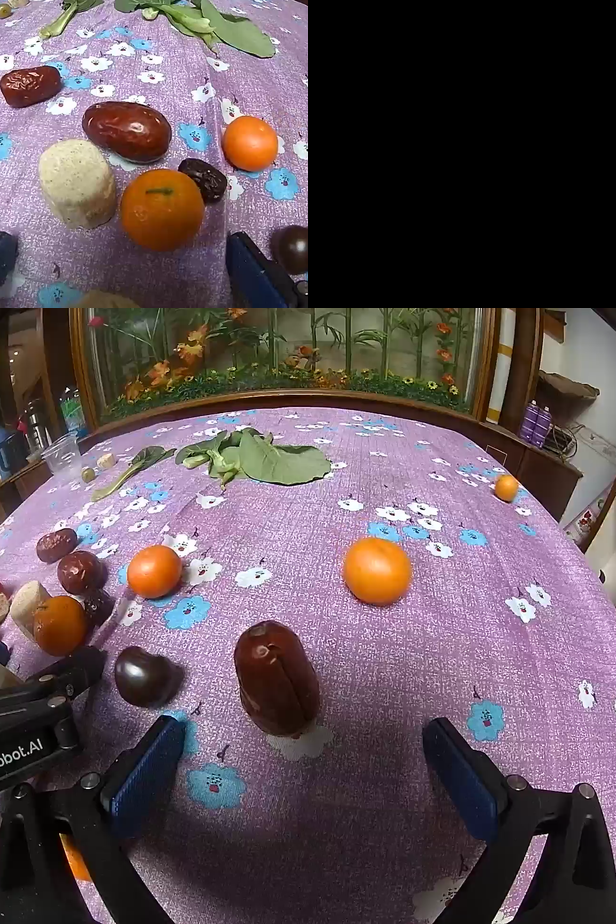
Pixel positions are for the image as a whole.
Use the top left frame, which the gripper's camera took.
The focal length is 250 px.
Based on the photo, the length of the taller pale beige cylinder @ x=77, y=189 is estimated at 4 centimetres.
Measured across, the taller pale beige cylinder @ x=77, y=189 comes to 3 centimetres.
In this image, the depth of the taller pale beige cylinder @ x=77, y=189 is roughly 10 centimetres.
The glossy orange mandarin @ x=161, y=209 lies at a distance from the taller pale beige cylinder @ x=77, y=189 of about 3 centimetres.
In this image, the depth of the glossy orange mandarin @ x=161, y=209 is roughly 9 centimetres.
